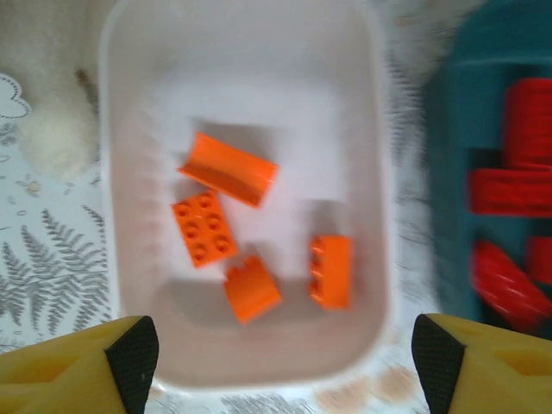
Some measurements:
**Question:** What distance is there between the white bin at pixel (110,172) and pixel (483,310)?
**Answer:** Straight line: 10.5 in.

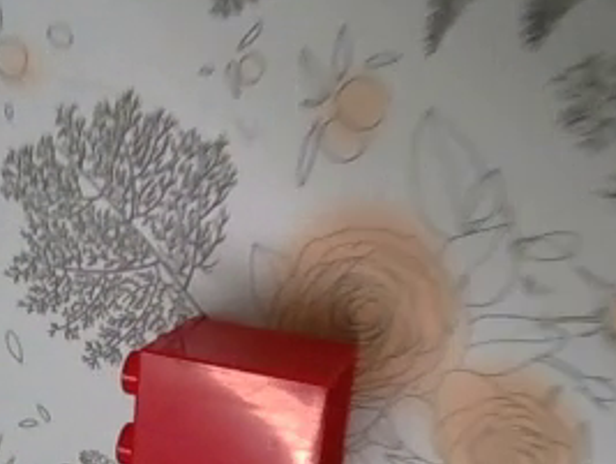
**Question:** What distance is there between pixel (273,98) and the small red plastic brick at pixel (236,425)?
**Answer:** Straight line: 2.7 in.

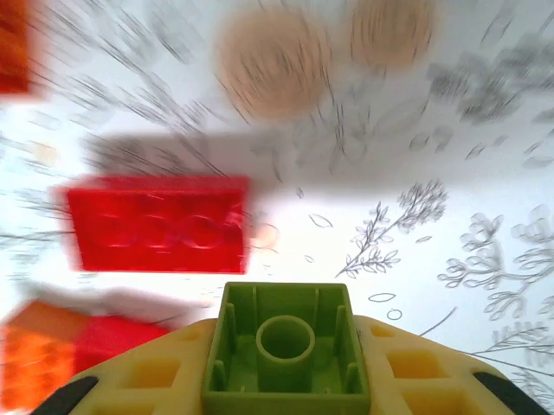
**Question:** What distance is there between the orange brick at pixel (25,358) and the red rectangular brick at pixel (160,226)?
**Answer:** Straight line: 3.7 in.

